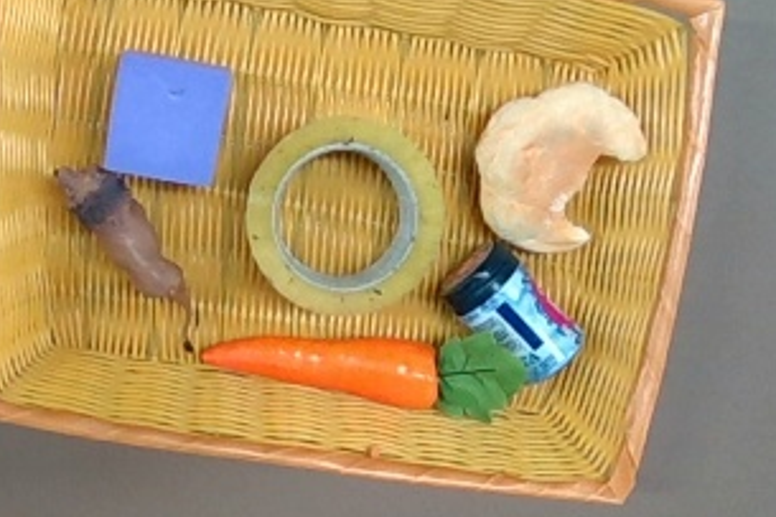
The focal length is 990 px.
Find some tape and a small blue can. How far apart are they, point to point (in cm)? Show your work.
Tape: pixel (388, 146), depth ≈ 54.6 cm
Small blue can: pixel (489, 286), depth ≈ 56.5 cm
Offset across the image ≈ 9.7 cm
Depth offset = 56.5 - 54.6 = 1.9 cm
Straight-line distance = sqrt(offset across the image^2 + depth offset^2) = sqrt(9.7^2 + 1.9^2) = 9.9 cm
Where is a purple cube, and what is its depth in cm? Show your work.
Location: (166, 120)
Opposite edges: (158, 179), (178, 59)
Apparent span = sqrt((178 - 158)^2 + (179 - 59)^2) = 122 px
True span ≈ 6.4 cm
Distance from the camera = focal length * true span / apparent span = 990 * 6.4 / 122 = 51.9 cm
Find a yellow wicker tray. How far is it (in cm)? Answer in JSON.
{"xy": [329, 24], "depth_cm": 57.0}
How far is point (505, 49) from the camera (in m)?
0.571
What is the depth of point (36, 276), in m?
0.587
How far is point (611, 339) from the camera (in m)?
0.582
